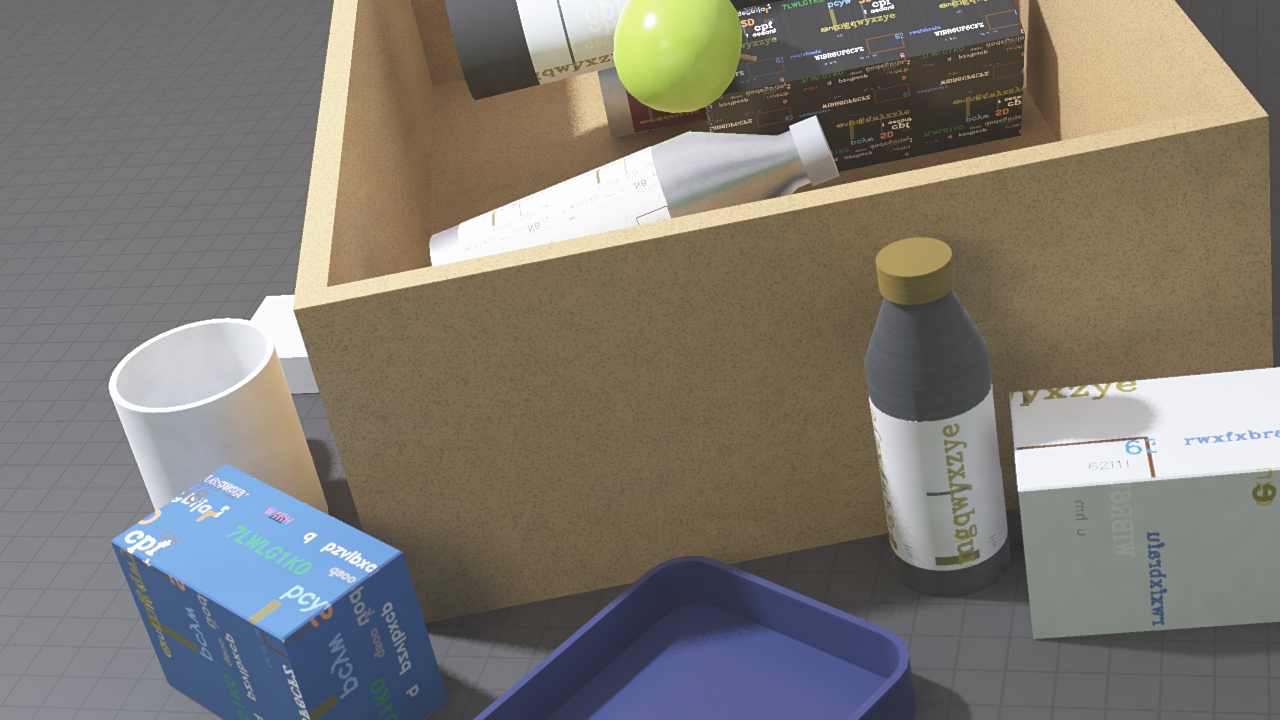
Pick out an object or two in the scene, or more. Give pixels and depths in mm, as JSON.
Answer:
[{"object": "bottle", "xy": [935, 427], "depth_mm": 813}]

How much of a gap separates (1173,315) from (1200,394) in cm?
5.0

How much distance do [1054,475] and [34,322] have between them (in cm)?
68.6

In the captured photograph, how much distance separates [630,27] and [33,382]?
401 mm

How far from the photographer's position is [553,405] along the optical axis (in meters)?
0.856

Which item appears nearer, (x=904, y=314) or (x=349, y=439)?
(x=904, y=314)

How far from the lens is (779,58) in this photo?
1132 mm

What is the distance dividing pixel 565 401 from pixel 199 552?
165 mm

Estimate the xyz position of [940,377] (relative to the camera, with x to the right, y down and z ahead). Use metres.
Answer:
(0.119, 0.007, 0.803)

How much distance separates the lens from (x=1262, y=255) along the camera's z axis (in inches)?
33.24

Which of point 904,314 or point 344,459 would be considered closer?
point 904,314

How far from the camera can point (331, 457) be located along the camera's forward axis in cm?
103.9

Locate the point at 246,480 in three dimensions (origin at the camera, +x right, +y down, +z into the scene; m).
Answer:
(-0.172, 0.053, 0.883)

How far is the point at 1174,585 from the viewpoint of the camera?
80.6cm

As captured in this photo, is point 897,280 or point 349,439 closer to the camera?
point 897,280

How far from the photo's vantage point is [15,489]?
3.507 ft

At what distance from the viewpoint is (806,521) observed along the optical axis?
898 millimetres

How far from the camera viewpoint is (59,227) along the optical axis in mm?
1332
